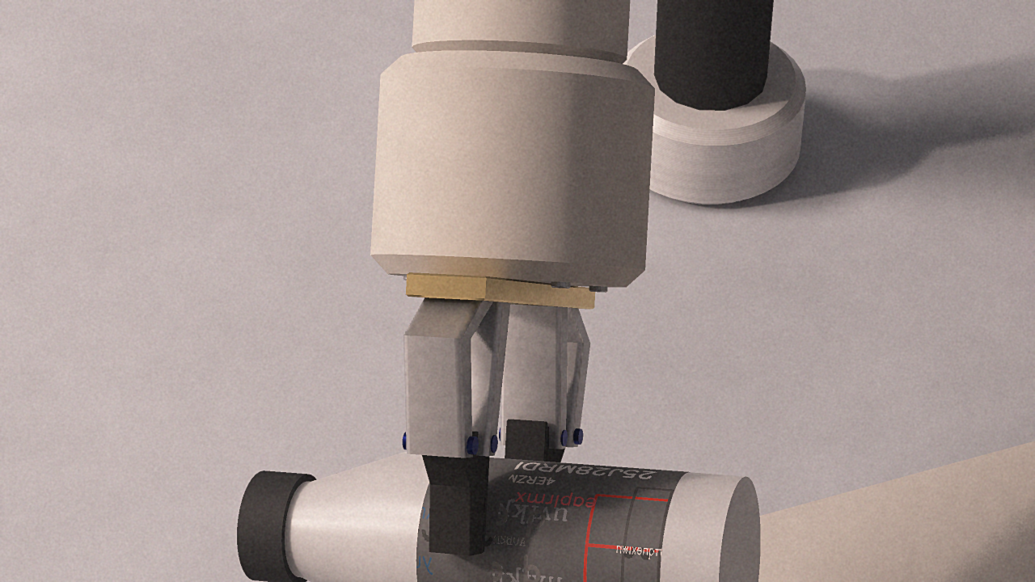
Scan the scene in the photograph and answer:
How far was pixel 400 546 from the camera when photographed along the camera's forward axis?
2.133 feet

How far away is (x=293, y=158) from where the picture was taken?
36.74 inches

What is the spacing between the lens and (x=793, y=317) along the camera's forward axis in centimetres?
87.1

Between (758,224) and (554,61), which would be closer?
(554,61)

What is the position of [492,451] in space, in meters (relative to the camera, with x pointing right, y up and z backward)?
(-0.006, -0.040, -0.634)

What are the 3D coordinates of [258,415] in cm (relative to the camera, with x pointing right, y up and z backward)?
(-8.6, -4.1, -83.6)

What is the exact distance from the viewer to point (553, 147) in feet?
2.08

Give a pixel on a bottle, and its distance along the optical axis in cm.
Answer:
(521, 531), 64.1 cm

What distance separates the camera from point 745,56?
2.902 ft

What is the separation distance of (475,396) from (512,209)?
4.8cm

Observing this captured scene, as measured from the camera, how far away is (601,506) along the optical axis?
0.64 meters

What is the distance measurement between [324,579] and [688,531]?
4.06 inches

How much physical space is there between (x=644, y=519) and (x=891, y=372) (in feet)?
0.79

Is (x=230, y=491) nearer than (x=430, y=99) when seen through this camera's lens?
No

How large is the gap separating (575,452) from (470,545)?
194mm

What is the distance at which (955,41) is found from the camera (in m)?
0.98

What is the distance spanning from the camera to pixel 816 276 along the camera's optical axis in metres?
0.89

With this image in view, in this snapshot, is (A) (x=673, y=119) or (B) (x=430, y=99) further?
(A) (x=673, y=119)
